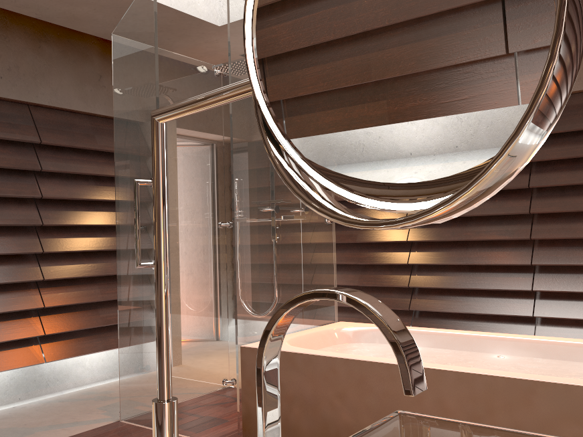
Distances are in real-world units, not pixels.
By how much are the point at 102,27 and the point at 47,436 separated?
2677mm

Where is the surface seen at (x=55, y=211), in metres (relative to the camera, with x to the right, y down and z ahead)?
(-1.68, -0.05, 4.22)

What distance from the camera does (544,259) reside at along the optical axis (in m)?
4.30

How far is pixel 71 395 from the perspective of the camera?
3.93 m

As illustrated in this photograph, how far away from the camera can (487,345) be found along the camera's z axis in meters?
2.92

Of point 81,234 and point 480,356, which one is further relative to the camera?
point 81,234

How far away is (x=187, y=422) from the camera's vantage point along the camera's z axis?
3.26 m

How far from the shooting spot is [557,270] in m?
4.30

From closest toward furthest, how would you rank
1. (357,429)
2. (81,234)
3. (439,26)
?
(439,26) → (357,429) → (81,234)

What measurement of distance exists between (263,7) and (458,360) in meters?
2.68

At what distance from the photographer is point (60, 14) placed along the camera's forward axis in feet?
12.7

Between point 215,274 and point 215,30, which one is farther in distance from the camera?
point 215,30

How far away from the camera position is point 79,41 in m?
4.48

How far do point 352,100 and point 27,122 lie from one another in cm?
427

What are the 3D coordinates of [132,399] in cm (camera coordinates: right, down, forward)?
(-83, 94, 307)

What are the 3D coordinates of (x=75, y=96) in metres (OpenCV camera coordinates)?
(-1.61, -0.90, 4.42)

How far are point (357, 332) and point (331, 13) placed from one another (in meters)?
3.11

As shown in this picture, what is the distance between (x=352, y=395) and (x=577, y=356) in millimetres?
1064

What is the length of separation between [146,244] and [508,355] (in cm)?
180

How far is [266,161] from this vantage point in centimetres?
306

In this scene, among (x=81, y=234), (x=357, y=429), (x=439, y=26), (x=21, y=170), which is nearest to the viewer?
(x=439, y=26)

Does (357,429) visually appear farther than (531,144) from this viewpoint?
Yes

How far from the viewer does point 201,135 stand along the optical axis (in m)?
3.94
